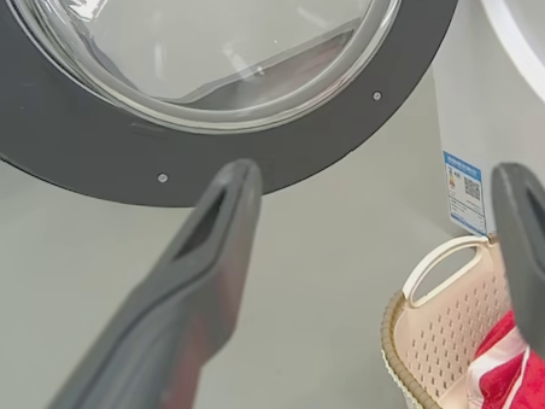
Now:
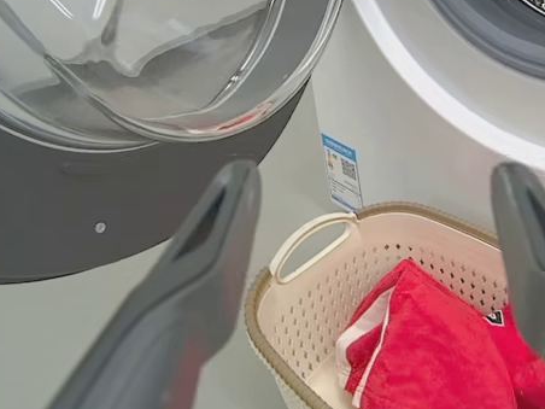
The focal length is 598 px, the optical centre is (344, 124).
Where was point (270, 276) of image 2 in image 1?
[404, 300]
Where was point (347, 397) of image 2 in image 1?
out of view
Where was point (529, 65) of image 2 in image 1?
out of view
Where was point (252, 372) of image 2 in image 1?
[376, 393]
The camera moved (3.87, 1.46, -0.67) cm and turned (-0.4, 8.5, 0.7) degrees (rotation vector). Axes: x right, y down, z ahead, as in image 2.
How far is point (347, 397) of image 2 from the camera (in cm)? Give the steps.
In image 1: out of view, so can't triangulate
Depth ≈ 53.9 cm
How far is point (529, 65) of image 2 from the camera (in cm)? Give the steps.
In image 1: out of view, so can't triangulate
Depth ≈ 47.3 cm
